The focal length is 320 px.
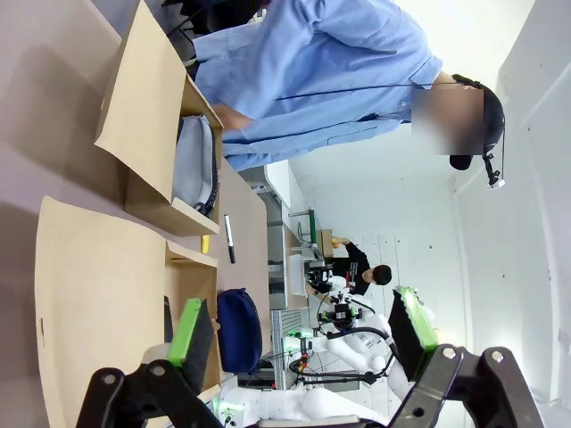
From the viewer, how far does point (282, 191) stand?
5.685 feet

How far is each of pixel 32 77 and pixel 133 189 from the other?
0.228 m

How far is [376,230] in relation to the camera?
3.817 meters

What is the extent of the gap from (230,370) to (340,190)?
3537mm

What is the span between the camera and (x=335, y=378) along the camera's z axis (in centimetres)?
227.2

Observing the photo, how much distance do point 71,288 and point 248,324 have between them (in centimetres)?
59.3

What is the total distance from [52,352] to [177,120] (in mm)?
363

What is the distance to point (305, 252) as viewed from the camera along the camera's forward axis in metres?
2.527

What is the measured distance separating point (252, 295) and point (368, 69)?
74.9 centimetres

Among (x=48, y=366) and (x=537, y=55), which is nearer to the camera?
(x=48, y=366)

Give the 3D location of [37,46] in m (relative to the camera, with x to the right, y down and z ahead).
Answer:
(-0.295, -0.205, 0.263)

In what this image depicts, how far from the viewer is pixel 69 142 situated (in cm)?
33.4

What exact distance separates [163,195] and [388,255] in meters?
3.584

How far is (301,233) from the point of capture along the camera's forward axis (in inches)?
100.45

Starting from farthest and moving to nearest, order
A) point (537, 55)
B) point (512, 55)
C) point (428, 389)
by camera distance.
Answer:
point (512, 55)
point (537, 55)
point (428, 389)

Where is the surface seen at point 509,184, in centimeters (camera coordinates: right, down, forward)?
(208.5, -32.2, 249.2)

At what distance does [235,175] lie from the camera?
98.2 centimetres

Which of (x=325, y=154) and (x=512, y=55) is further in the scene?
(x=325, y=154)

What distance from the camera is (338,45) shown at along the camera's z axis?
2.161ft

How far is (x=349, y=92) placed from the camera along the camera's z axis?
72.2cm

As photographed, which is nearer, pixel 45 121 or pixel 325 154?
pixel 45 121

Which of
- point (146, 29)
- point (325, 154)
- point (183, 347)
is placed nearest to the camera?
point (183, 347)

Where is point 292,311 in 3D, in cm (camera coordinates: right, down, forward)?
(5.2, 71.0, 240.7)
